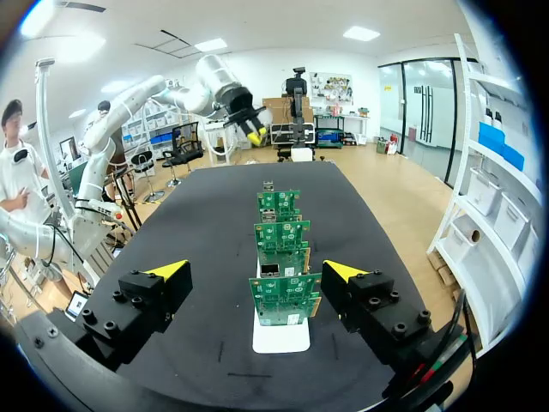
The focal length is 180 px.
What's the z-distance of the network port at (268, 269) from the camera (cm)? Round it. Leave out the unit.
14

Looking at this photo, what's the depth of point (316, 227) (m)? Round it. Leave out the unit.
0.41

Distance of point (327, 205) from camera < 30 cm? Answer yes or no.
No

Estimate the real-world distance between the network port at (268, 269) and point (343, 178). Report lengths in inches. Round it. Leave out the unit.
23

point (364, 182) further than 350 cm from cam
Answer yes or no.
No

